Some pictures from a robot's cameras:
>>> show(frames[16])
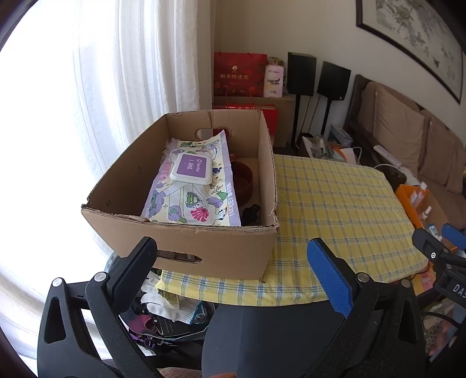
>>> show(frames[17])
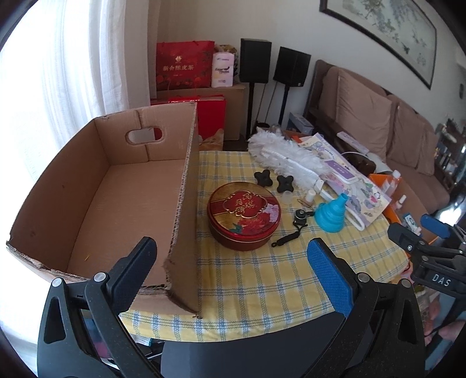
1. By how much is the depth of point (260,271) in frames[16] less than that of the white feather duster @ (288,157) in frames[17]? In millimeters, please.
170mm
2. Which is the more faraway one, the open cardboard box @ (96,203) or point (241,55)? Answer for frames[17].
point (241,55)
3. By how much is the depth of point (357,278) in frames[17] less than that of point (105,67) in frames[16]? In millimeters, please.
175mm
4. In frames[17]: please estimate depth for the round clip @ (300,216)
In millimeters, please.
315mm
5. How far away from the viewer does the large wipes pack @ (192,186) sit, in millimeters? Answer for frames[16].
281mm
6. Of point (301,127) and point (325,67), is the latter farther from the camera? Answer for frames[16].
no
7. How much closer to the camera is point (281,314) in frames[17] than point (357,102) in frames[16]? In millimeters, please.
727mm
